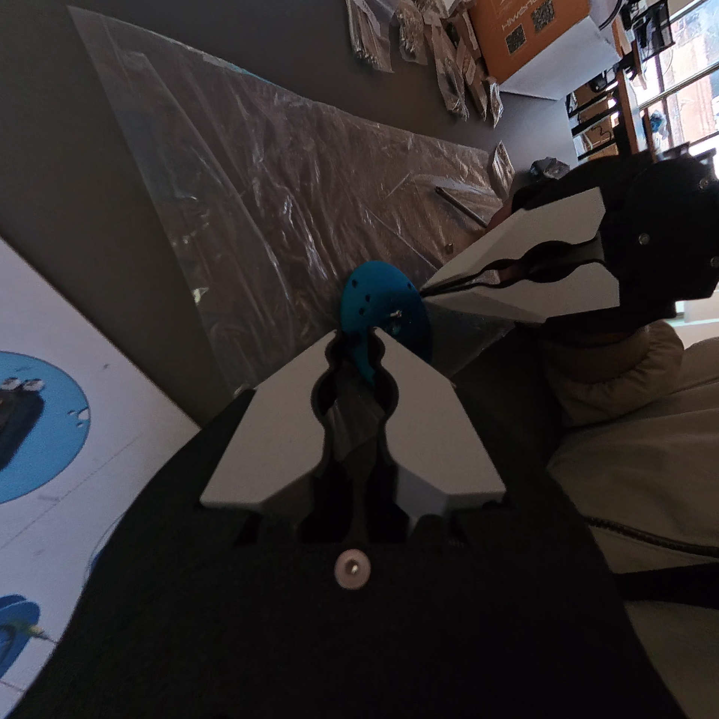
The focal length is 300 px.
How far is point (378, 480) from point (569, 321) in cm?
13.1

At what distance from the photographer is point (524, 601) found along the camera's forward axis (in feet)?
0.151

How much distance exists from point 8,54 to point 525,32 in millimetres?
400

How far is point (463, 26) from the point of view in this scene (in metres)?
0.286

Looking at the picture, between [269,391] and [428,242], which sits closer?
[269,391]

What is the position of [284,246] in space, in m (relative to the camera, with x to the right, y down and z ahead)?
(-0.035, -0.053, 0.141)

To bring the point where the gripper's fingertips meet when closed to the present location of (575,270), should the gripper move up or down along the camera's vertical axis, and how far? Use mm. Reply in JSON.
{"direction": "up", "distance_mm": 31}

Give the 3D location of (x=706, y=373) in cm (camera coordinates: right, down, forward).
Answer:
(31.5, 1.3, 27.4)

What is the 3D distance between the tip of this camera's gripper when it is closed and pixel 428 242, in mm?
109

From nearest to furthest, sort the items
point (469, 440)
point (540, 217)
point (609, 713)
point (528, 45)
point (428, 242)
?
point (609, 713) → point (469, 440) → point (540, 217) → point (428, 242) → point (528, 45)

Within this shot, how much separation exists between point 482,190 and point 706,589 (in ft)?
1.073

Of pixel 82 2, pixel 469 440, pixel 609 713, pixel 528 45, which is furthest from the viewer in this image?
pixel 528 45

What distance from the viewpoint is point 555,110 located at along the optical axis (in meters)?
0.502

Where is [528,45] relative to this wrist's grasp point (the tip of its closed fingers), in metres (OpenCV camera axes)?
(0.165, -0.291, 0.141)

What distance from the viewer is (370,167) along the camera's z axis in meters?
0.186

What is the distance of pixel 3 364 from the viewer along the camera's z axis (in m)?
0.081

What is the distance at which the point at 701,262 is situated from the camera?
157mm

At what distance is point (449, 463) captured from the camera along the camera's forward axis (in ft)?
0.237

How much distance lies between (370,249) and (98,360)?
139mm

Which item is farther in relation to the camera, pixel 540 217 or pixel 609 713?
pixel 540 217

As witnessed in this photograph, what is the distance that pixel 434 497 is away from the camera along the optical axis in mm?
65

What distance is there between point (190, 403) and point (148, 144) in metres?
0.095

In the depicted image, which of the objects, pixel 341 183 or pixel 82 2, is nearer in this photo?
pixel 82 2

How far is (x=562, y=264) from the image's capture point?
0.170 metres

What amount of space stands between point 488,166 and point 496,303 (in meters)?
0.230

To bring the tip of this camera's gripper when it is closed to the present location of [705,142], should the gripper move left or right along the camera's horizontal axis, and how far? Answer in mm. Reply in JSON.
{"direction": "right", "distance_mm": 4693}

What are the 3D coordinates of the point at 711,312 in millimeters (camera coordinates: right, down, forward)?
(4058, -542, 3480)
